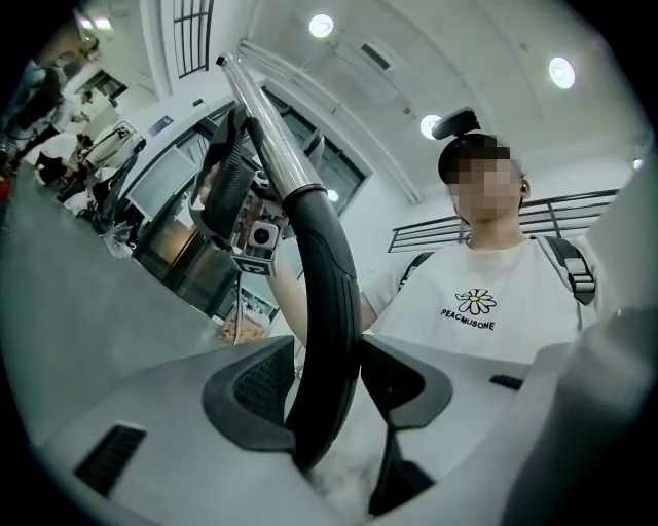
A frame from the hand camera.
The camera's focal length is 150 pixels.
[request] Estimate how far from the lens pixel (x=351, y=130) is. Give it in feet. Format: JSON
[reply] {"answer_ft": 10.4}
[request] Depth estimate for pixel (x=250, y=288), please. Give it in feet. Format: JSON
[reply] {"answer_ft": 8.8}
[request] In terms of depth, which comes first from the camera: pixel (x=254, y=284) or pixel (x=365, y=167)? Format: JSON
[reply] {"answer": "pixel (x=254, y=284)"}
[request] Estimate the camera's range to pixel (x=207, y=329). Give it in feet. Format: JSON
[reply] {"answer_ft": 6.5}
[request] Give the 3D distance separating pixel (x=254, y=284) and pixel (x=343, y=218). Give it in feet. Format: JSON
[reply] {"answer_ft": 7.3}
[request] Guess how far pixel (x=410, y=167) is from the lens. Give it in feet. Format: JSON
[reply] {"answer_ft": 11.9}
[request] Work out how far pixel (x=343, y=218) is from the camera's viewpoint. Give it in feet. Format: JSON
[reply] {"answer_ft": 10.7}
